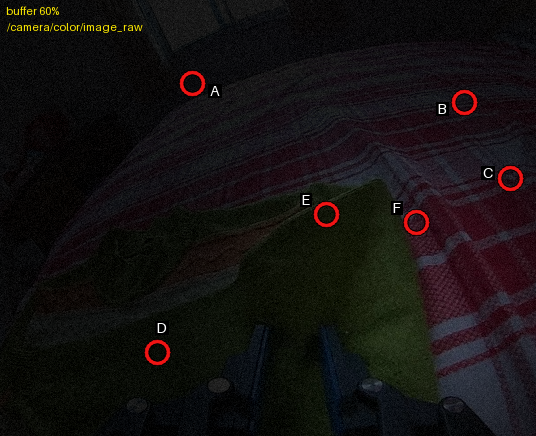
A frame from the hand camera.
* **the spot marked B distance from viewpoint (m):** 0.263
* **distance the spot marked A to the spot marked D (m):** 2.058
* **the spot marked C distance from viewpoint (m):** 0.144
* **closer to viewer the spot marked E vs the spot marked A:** spot marked E
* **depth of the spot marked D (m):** 0.138
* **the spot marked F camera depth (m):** 0.148
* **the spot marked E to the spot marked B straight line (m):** 0.295
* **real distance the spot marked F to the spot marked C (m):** 0.099
